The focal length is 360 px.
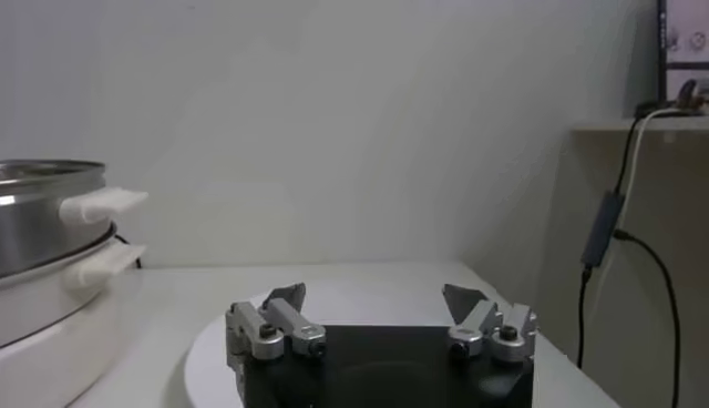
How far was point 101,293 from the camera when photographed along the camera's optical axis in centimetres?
38.9

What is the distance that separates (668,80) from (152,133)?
96.9cm

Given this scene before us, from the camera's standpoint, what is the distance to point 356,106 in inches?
26.51

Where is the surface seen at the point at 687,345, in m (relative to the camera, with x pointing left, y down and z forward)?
(-0.737, 0.313, 0.808)

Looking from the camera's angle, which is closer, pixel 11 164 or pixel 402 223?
pixel 11 164

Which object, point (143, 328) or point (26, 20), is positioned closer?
point (143, 328)

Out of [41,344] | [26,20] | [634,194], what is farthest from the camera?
[634,194]

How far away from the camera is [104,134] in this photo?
639mm

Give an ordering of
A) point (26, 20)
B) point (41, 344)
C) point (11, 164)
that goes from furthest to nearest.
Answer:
point (26, 20)
point (11, 164)
point (41, 344)

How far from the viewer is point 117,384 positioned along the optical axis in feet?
1.248

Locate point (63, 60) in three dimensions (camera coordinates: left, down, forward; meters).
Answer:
(0.498, -0.245, 0.607)

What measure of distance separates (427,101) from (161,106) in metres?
0.482

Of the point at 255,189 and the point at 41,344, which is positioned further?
the point at 255,189

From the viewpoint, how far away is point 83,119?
2.069ft

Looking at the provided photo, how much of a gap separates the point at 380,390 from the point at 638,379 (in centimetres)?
107.0

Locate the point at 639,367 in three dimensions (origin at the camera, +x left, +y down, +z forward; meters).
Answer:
(-0.678, 0.389, 0.866)

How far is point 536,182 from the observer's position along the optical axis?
751mm

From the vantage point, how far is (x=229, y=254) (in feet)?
2.322

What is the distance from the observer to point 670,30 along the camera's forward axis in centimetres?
68.0

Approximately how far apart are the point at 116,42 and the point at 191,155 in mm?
218

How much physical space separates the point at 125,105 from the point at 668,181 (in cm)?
106.0

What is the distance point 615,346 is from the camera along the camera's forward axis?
2.783 feet

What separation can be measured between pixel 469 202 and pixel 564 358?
364 millimetres
